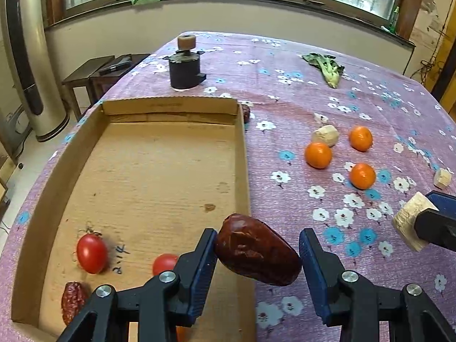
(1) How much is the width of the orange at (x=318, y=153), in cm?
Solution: Around 3.3 cm, I'd say.
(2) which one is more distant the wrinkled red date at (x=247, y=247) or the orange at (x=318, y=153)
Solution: The orange sits farther back.
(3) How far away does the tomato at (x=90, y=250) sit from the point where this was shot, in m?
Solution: I'd say 0.134 m.
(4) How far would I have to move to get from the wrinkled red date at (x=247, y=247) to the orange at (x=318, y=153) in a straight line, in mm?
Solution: Close to 179 mm.
